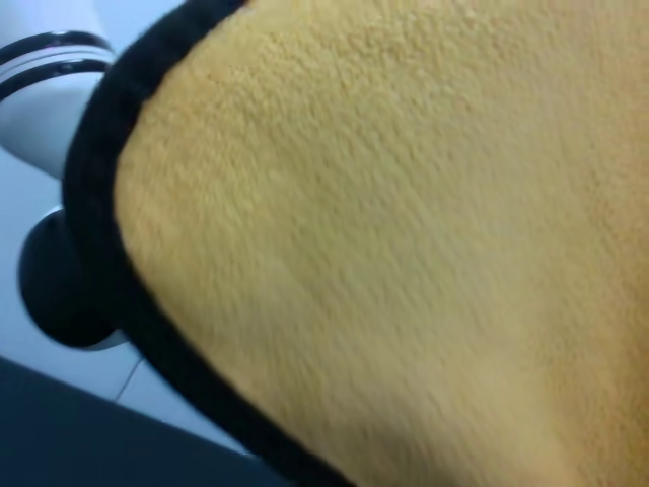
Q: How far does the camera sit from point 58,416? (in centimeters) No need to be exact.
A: Maybe 56 centimeters.
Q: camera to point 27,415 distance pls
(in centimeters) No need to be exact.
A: It's roughly 53 centimeters from the lens.
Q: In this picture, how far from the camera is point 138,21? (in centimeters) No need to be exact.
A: Roughly 60 centimeters.
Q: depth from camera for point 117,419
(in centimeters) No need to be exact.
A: Point 117,419 sits about 61 centimeters away.
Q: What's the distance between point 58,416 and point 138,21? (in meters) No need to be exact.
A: Around 0.38 meters, point to point.
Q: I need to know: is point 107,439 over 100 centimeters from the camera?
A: Nope.
